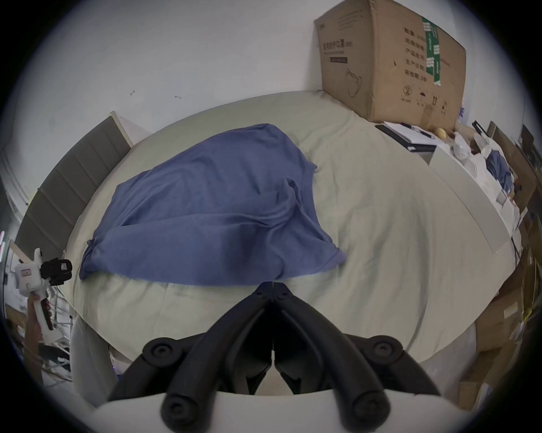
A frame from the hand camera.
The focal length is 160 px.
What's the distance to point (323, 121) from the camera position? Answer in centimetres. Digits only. 42.0
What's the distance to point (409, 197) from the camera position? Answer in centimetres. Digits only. 21.4
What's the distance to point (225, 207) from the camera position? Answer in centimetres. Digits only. 25.0
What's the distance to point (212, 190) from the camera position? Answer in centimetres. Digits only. 28.8
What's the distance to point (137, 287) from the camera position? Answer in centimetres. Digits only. 19.6
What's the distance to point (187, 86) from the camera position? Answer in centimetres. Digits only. 70.7
